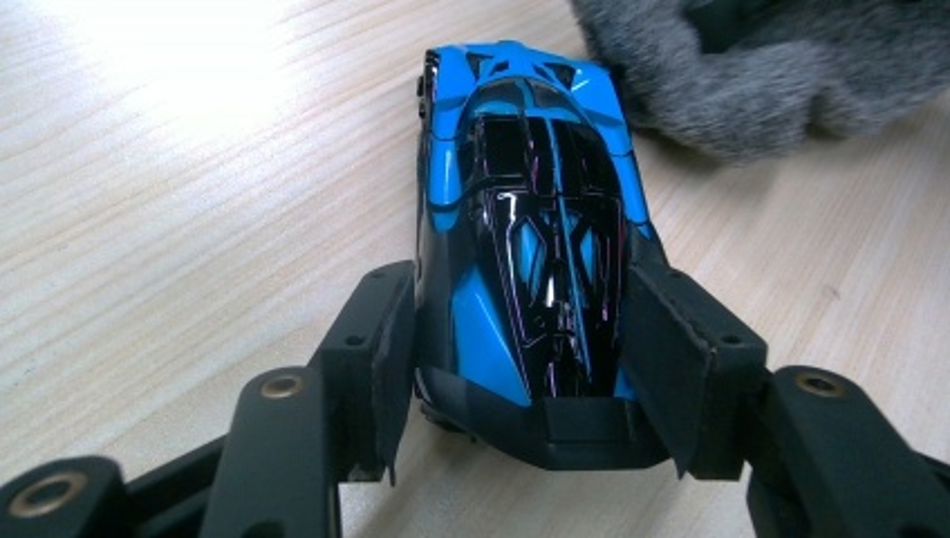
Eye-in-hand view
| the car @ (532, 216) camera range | 0.100 m |
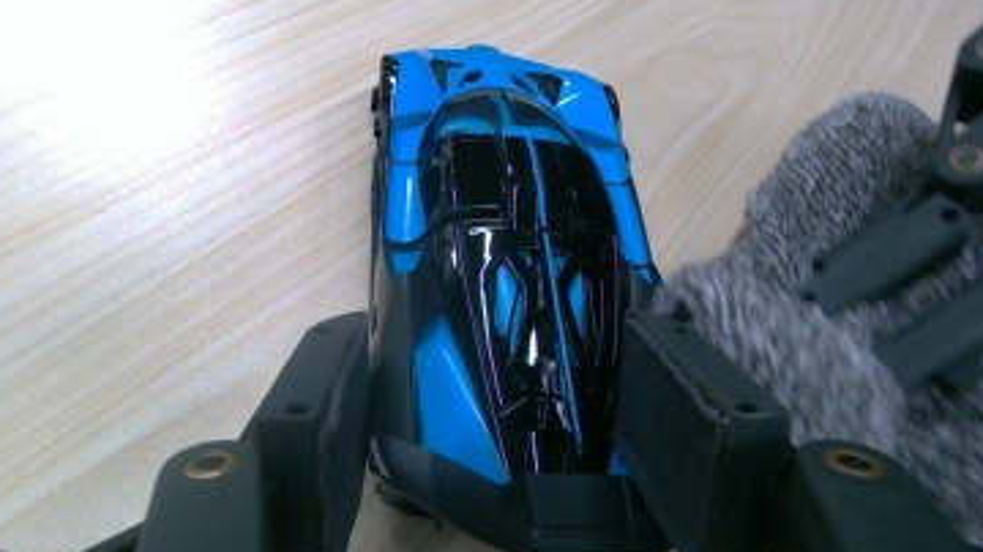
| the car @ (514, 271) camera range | 0.100 m |
